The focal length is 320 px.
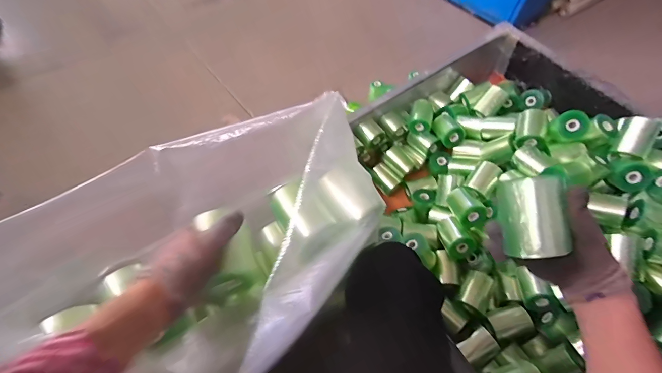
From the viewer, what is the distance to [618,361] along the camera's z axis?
0.34 meters

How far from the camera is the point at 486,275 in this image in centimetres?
73.1

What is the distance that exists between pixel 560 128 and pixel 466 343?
53.7 cm

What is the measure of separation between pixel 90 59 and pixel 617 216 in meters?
2.06

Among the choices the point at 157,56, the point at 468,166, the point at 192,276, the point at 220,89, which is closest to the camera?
the point at 192,276

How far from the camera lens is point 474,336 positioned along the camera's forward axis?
0.69 metres

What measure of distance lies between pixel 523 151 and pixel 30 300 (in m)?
0.92

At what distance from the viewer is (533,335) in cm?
68.5

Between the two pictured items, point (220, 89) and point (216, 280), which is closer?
point (216, 280)

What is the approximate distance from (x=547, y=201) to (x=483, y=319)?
46.4 cm

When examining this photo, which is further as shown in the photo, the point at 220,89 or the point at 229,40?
the point at 229,40

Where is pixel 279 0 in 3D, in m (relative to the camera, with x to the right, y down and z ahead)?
(-0.235, -0.846, 1.465)

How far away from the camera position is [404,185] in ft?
3.10

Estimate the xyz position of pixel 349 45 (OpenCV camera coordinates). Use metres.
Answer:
(0.084, -0.631, 1.436)

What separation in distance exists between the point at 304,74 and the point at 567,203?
1.35 meters

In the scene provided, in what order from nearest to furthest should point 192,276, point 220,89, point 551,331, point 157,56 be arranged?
point 192,276
point 551,331
point 220,89
point 157,56

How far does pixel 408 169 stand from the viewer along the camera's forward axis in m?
0.95

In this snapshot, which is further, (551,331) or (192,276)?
(551,331)

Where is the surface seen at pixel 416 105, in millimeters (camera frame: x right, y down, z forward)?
(254, -240, 956)

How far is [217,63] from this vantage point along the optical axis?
1447 mm

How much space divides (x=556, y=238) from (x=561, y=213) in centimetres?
2.7

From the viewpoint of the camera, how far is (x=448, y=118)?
963 mm

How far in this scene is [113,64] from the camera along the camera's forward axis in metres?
1.52
